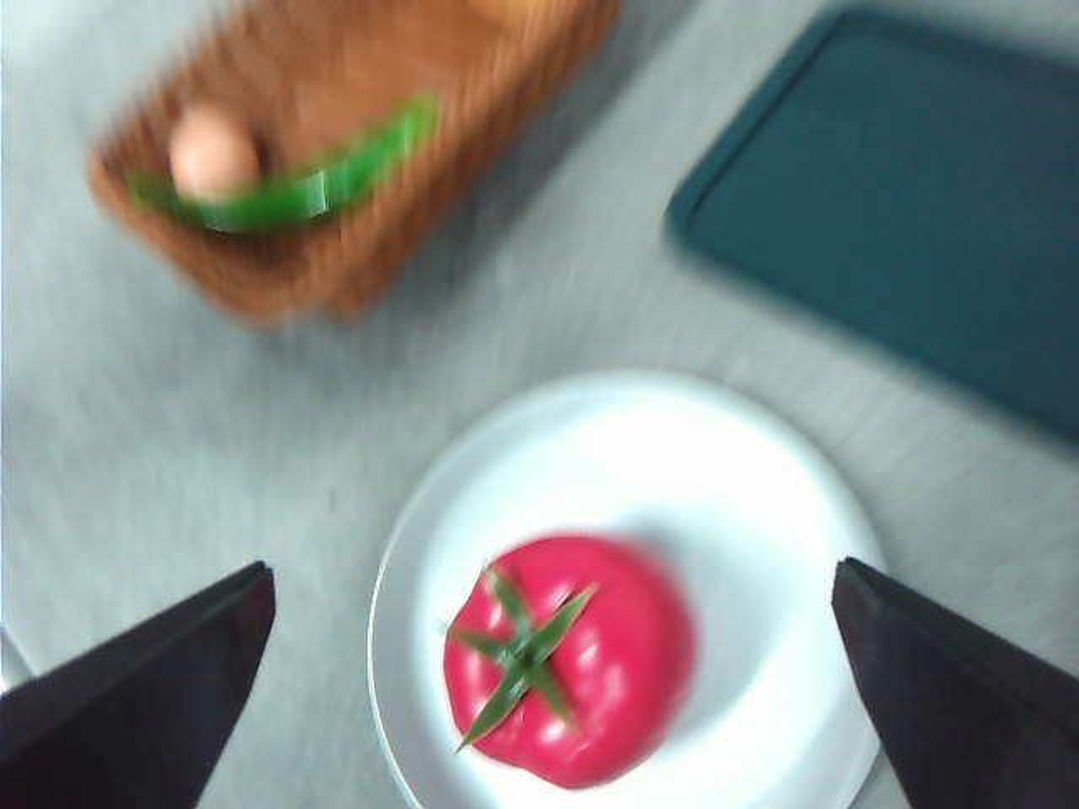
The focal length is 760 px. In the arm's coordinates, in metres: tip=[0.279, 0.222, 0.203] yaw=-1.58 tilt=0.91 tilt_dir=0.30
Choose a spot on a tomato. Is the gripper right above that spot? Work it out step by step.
Tomato: pixel (570, 644)
Going straight down, the gripper lands at: (720, 699)
Offset right in the picture: about -0.032 m
Offset up in the picture: about 0.009 m
Picture right, in the arm's axes = (cos(yaw), sin(yaw)) = (cos(-1.58), sin(-1.58)) = (-0.009, -1.000)
Picture up, in the arm's axes = (-sin(yaw), cos(yaw)) = (1.000, -0.009)
Move = offset right * picture right + offset up * picture up = -0.032 * (-0.009, -1.000) + 0.009 * (1.000, -0.009) = (0.009, 0.032) m
New position = tip + move = (0.279, 0.222) + (0.009, 0.032) = (0.288, 0.254) m
Length of the move = sqrt(0.009^2 + 0.032^2) = 0.033 m
Lined up (within 0.02 m)? 0.033 >= 0.02, so no
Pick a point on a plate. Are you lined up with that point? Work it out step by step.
Plate: pixel (671, 462)
Going straight down, the gripper lands at: (720, 699)
Offset right in the picture: about -0.009 m
Offset up in the picture: about 0.085 m
Picture right, in the arm's axes = (cos(yaw), sin(yaw)) = (cos(-1.58), sin(-1.58)) = (-0.009, -1.000)
Picture up, in the arm's axes = (-sin(yaw), cos(yaw)) = (1.000, -0.009)
Move = offset right * picture right + offset up * picture up = -0.009 * (-0.009, -1.000) + 0.085 * (1.000, -0.009) = (0.085, 0.008) m
New position = tip + move = (0.279, 0.222) + (0.085, 0.008) = (0.364, 0.230) m
Length of the move = sqrt(0.085^2 + 0.008^2) = 0.085 m
Lined up (within 0.02 m)? 0.085 >= 0.02, so no
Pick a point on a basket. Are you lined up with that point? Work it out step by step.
Basket: pixel (312, 71)
Going straight down, the gripper lands at: (720, 699)
Offset right in the picture: about -0.201 m
Offset up in the picture: about 0.347 m
Picture right, in the arm's axes = (cos(yaw), sin(yaw)) = (cos(-1.58), sin(-1.58)) = (-0.009, -1.000)
Picture up, in the arm's axes = (-sin(yaw), cos(yaw)) = (1.000, -0.009)
Move = offset right * picture right + offset up * picture up = -0.201 * (-0.009, -1.000) + 0.347 * (1.000, -0.009) = (0.349, 0.198) m
New position = tip + move = (0.279, 0.222) + (0.349, 0.198) = (0.628, 0.420) m
Length of the move = sqrt(0.349^2 + 0.198^2) = 0.401 m
Lined up (within 0.02 m)? 0.401 >= 0.02, so no
